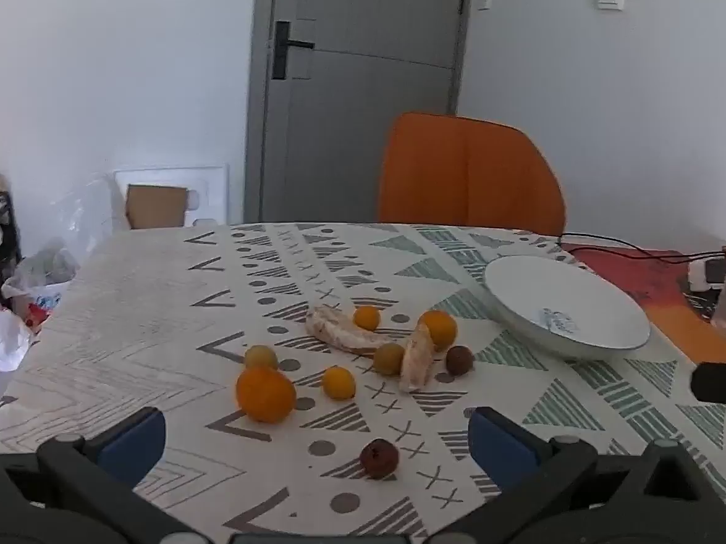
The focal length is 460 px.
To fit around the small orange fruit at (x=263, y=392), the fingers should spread 42 mm.
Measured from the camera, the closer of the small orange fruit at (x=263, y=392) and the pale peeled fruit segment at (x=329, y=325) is the small orange fruit.
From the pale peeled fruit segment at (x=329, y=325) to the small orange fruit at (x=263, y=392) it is 111 mm.
